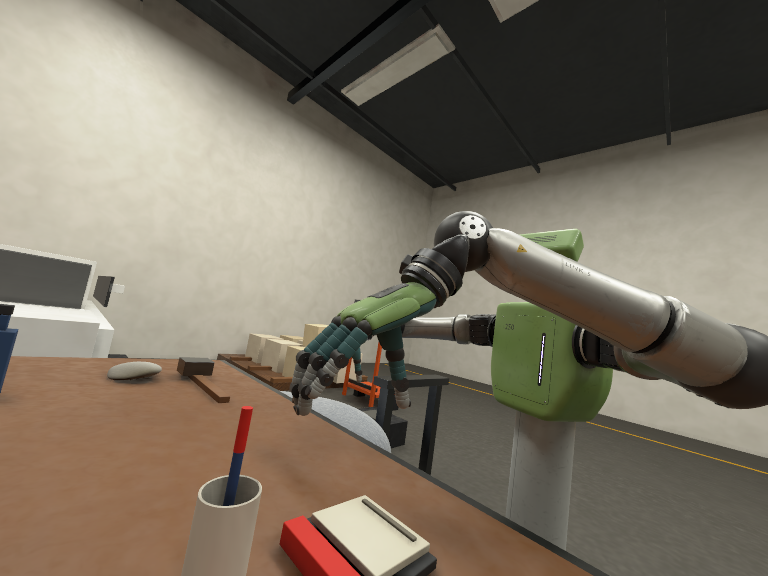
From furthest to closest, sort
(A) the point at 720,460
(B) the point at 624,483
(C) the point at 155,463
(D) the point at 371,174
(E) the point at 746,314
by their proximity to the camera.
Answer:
(D) the point at 371,174 > (E) the point at 746,314 > (A) the point at 720,460 > (B) the point at 624,483 > (C) the point at 155,463

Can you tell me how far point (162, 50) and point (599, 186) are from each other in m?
9.37

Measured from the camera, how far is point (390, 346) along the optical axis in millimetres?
348

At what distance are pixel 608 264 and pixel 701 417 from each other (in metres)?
3.27

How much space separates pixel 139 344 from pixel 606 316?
6573 millimetres

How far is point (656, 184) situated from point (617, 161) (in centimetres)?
102.1

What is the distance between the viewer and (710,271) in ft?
19.13

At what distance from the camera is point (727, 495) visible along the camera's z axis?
3.17 metres

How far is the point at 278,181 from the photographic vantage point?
6.83m

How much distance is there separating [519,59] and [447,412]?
6.22 m

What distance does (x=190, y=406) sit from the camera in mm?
962

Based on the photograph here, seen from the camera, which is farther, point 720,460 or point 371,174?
point 371,174

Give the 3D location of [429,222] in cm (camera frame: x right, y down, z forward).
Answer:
(160.2, -230.6, 1080.9)

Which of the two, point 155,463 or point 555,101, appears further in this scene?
point 555,101

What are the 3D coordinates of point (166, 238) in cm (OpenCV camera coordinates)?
(-381.8, -86.9, 538.9)

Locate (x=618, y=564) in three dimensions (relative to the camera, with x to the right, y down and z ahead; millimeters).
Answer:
(1407, 1659, 1842)

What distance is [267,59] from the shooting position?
6.36 m

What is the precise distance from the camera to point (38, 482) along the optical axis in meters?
0.51

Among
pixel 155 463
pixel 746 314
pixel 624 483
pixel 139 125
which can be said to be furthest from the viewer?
pixel 746 314

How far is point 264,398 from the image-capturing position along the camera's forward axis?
116.1 cm

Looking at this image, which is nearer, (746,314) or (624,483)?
(624,483)

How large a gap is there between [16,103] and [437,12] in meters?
6.17

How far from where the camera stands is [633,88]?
5713 millimetres
